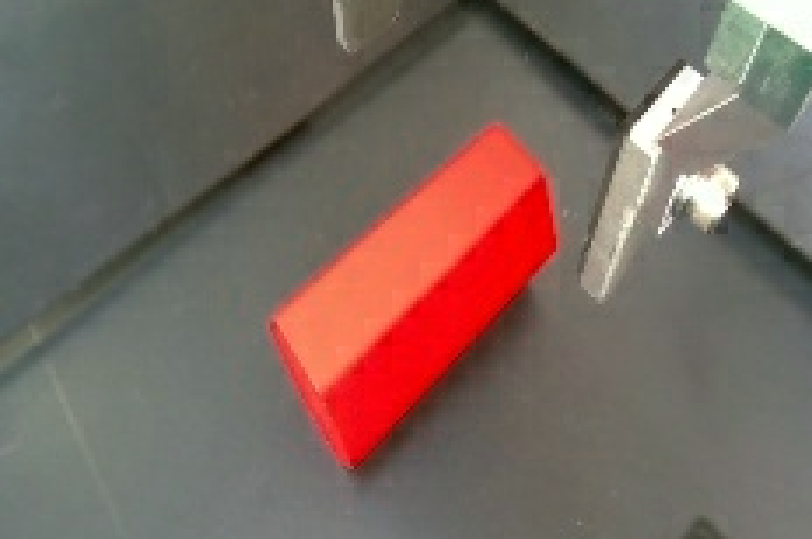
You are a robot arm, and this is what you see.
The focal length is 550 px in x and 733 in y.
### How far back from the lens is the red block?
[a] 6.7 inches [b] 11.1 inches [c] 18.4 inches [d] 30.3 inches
a

